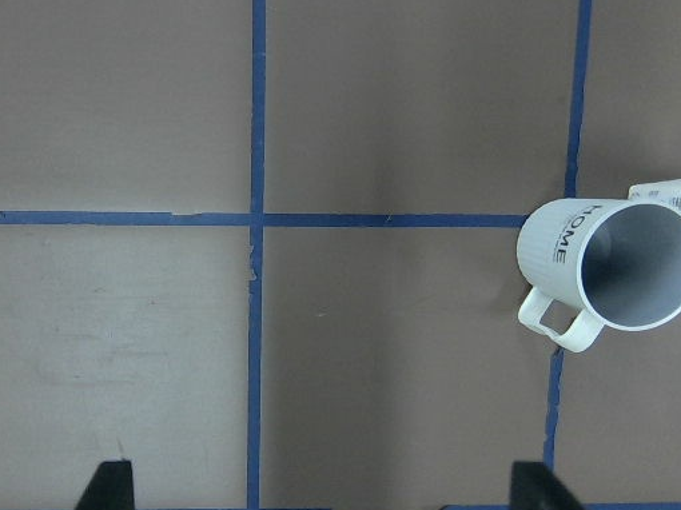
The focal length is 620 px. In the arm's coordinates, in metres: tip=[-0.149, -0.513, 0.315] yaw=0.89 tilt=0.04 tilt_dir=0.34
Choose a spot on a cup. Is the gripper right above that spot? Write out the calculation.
Cup: at (605, 266)
Spot straight below the gripper: (272, 278)
Offset right in the picture: about 0.254 m
Offset up in the picture: about 0.007 m
Picture right, in the arm's axes = (cos(yaw), sin(yaw)) = (cos(0.89), sin(0.89)) = (0.629, 0.777)
Picture up, in the arm's axes = (-sin(yaw), cos(yaw)) = (-0.777, 0.629)
Move = offset right * picture right + offset up * picture up = 0.254 * (0.629, 0.777) + 0.007 * (-0.777, 0.629) = (0.154, 0.202) m
Goal = tip + move = (-0.149, -0.513) + (0.154, 0.202) = (0.005, -0.311) m
Length of the move = sqrt(0.154^2 + 0.202^2) = 0.254 m
Lined up (within 0.02 m)? 0.254 >= 0.02, so no
